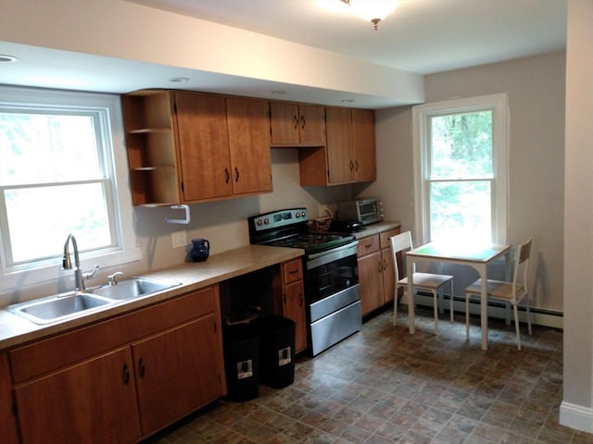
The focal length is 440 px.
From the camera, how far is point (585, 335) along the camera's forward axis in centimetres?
238

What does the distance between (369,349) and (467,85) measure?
8.37ft

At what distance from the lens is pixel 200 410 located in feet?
9.25

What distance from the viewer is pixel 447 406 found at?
9.09ft

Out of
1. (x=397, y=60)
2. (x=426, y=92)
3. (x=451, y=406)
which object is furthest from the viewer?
(x=426, y=92)

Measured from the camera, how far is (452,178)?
171 inches

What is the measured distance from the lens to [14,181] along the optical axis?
2.54 m

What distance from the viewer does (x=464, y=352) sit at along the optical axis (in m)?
3.49

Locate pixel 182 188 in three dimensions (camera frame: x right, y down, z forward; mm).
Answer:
(-747, -222, 2902)

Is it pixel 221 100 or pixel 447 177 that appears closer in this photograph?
pixel 221 100

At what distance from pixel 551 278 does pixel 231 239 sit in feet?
9.21

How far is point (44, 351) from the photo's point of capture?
6.67 ft

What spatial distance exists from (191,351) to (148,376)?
29 centimetres

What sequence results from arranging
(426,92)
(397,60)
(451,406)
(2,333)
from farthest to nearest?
(426,92) → (397,60) → (451,406) → (2,333)

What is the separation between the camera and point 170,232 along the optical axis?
3.24 metres

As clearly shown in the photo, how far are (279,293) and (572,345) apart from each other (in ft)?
6.11

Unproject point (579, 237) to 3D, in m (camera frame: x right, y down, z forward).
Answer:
(1.50, 0.08, 2.33)

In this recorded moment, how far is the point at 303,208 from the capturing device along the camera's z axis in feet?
14.0

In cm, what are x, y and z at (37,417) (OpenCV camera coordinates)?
(-119, 90, 202)

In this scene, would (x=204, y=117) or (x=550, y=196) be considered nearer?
(x=204, y=117)

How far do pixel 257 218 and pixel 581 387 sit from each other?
2522 mm

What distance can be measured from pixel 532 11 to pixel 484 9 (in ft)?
1.08

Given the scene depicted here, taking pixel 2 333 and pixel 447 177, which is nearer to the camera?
pixel 2 333
